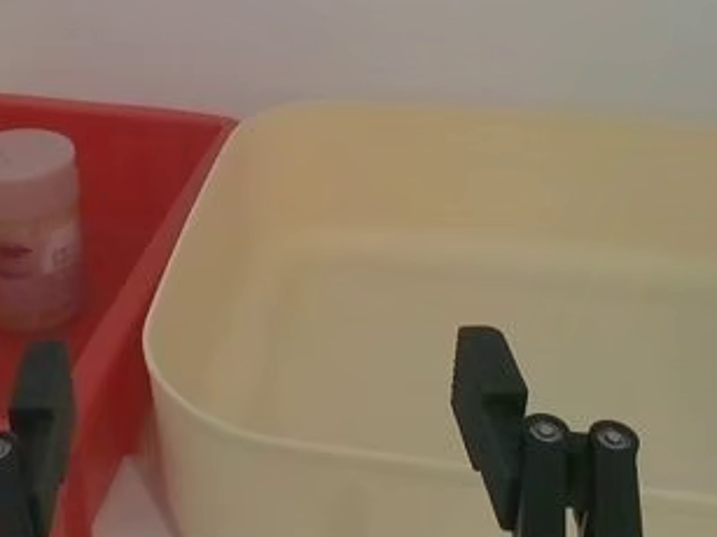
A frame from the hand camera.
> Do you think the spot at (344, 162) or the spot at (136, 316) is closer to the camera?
spot at (136, 316)
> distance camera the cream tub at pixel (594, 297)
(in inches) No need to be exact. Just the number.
17
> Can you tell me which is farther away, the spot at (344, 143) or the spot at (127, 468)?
spot at (344, 143)
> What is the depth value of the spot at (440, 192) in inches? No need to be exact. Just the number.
18
